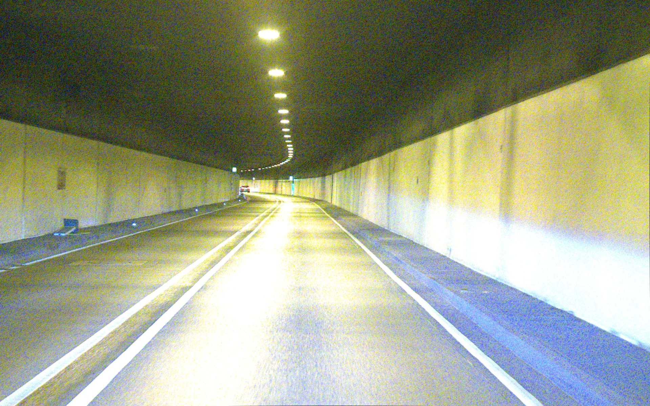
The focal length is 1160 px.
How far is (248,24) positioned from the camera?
23.8 m

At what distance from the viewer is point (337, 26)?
2361cm

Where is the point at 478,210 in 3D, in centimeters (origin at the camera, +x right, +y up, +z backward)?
(281, -21, -2088)

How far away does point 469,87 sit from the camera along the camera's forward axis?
22932mm

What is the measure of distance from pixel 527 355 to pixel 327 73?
23.2 m

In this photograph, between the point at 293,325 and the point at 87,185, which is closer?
the point at 293,325

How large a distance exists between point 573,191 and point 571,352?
10.7ft

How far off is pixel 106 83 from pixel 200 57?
7697mm

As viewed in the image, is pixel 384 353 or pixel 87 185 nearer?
pixel 384 353

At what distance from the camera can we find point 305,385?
9.26m

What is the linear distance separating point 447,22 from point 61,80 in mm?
11488

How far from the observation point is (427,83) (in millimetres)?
31061

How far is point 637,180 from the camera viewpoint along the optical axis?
35.6ft

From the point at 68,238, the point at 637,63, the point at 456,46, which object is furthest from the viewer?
the point at 68,238

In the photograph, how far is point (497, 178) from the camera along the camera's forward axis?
18.9 meters

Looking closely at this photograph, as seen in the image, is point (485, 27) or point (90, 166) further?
point (90, 166)

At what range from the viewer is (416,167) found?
33.5m

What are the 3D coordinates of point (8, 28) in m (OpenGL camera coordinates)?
(-6.60, 3.54, -24.35)

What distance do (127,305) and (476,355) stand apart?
590 centimetres

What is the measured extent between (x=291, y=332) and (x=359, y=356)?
1.90m

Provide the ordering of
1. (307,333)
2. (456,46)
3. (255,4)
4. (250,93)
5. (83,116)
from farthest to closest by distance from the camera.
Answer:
(250,93) → (83,116) → (456,46) → (255,4) → (307,333)

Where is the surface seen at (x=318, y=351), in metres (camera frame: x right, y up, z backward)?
(-0.04, -1.47, -11.25)

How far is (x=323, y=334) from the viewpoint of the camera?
41.2 feet
